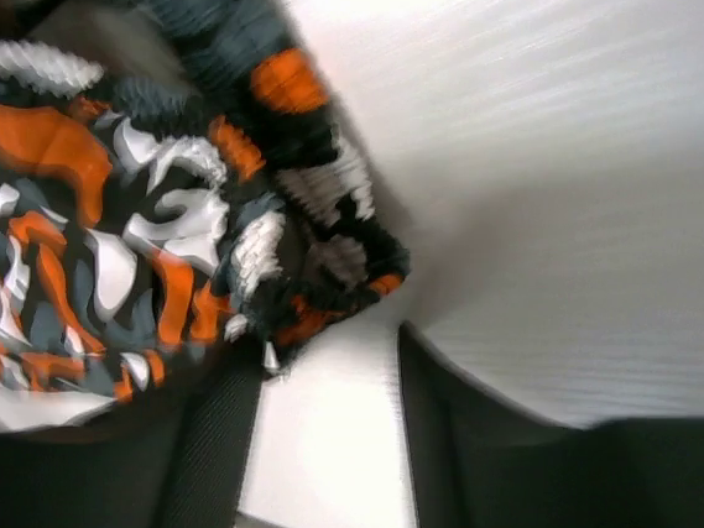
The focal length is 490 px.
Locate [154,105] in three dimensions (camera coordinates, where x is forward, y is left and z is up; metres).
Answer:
(0.119, 0.049, 0.039)

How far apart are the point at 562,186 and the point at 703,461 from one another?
0.08 m

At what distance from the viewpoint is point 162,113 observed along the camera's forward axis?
0.392 feet

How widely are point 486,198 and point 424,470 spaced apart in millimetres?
62

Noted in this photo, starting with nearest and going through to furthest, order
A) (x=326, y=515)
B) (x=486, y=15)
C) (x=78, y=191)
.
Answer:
(x=486, y=15), (x=78, y=191), (x=326, y=515)

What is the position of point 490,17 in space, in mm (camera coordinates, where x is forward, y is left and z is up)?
(92, -26, 46)

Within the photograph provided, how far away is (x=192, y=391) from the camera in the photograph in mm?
88

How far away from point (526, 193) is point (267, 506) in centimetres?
31.8

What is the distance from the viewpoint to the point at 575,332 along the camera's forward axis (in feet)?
0.41

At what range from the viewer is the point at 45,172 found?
14.2cm

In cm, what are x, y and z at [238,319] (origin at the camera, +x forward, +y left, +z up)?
(13.4, 3.1, -1.5)

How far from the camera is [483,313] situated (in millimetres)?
137

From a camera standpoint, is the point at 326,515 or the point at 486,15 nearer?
the point at 486,15

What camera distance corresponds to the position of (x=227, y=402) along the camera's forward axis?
0.10 metres

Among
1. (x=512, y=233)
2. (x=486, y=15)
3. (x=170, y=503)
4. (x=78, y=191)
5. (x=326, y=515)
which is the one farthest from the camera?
(x=326, y=515)

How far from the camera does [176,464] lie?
7.4cm

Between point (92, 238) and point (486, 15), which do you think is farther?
point (92, 238)

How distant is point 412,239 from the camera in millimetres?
133

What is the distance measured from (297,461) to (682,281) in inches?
8.59

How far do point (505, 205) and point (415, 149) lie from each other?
0.99 inches

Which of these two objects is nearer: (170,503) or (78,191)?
(170,503)

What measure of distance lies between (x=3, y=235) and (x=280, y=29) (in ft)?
0.44

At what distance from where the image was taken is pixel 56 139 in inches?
5.38
